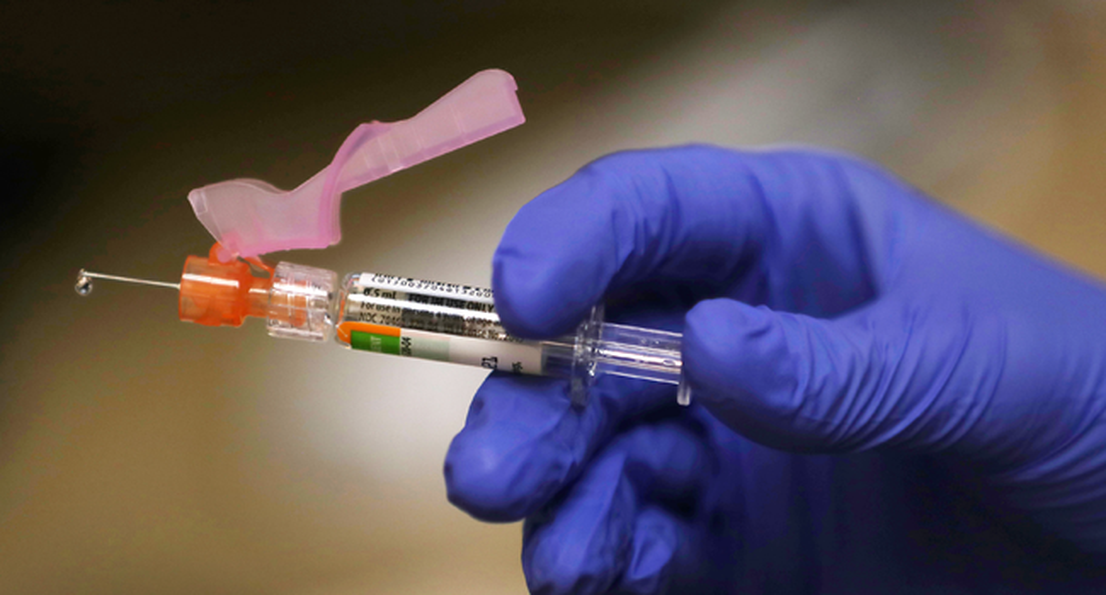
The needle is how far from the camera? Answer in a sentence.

I'd estimate 14.5 centimeters.

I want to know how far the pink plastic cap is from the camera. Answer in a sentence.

I'd estimate 13.8 centimeters.

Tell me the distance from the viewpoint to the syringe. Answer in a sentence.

I'd estimate 14.2 centimeters.

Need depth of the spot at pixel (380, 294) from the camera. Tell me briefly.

Somewhere near 14.3 centimeters.

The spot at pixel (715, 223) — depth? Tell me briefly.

Somewhere near 14.7 centimeters.

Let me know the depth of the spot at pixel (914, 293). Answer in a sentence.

The depth is 13.3 centimeters.

